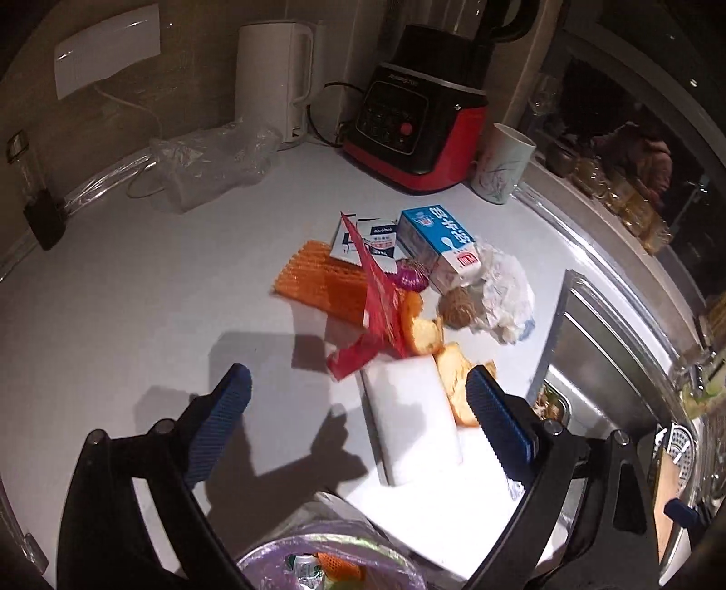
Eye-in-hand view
Which object, the red-black blender near [418, 122] or the cup near [501, 164], has more distance to the camera? Answer: The cup
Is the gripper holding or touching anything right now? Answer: No, its fingers are open and nothing is held between them.
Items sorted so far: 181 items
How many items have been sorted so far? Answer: 181 items
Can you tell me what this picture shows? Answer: A two-fingered gripper reaches over a pale kitchen counter with a pile of scraps and packaging, next to a metal sink, with a bin bag at the front and appliances at the back.
